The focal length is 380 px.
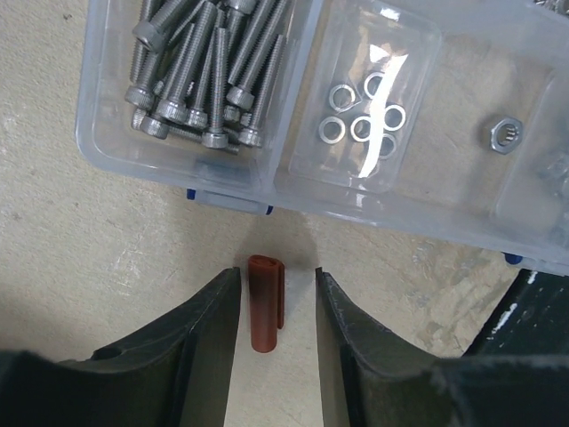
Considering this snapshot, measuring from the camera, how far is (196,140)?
12.9 centimetres

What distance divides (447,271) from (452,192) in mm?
39

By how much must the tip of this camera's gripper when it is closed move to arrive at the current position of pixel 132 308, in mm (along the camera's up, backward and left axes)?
(-12, -4, 57)

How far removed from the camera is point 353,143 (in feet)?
0.450

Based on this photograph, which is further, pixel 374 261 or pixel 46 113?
pixel 374 261

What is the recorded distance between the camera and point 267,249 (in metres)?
0.152

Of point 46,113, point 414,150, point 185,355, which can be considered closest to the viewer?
point 185,355

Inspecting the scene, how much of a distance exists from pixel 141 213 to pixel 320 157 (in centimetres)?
6.8

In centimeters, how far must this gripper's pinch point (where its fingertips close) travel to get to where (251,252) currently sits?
1.5

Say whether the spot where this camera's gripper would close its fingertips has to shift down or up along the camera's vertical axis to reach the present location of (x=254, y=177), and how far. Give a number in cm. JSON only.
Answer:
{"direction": "up", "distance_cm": 3.6}

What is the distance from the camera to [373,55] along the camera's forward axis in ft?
0.417

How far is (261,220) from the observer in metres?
0.148

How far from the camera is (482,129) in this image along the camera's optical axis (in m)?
0.146

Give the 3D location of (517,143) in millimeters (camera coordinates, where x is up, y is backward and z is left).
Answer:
(27, -144, -91)

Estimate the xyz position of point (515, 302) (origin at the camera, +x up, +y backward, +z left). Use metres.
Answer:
(-0.043, -0.178, -0.111)

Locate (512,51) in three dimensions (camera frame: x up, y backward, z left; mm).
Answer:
(59, -135, -83)

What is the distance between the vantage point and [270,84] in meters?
0.119

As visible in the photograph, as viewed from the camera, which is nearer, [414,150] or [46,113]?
[46,113]

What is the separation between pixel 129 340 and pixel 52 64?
0.091m

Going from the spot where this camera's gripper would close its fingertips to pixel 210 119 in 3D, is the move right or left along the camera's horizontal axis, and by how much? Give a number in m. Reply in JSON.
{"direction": "left", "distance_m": 0.020}

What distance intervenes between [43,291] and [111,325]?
1.10 inches

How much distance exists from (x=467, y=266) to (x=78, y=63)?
0.171m

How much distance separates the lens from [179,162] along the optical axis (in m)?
0.115

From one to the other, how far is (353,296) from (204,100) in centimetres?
10.2

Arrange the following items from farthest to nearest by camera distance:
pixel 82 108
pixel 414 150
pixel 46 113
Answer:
pixel 414 150 → pixel 46 113 → pixel 82 108

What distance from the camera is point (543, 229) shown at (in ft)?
0.442

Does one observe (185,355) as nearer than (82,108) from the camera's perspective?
Yes
